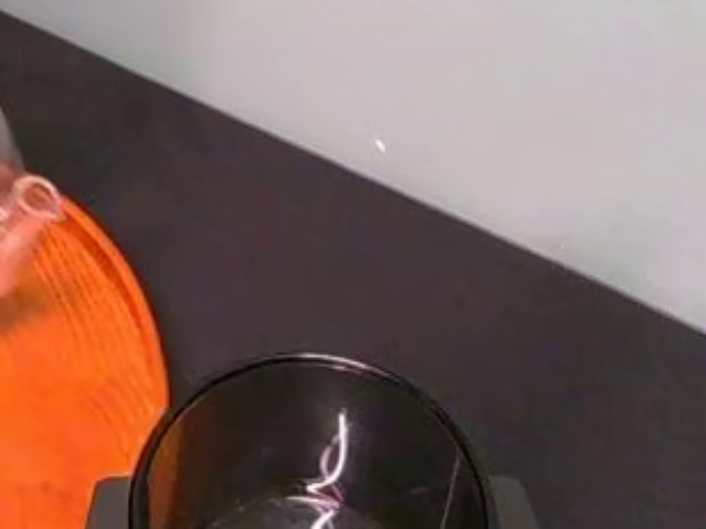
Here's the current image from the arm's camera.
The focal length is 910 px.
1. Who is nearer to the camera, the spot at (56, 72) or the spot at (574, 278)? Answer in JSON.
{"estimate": "spot at (574, 278)"}
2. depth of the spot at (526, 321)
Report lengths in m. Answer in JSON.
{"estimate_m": 0.382}
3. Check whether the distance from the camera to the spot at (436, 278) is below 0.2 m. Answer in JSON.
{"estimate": false}
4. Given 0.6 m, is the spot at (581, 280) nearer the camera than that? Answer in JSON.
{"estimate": true}
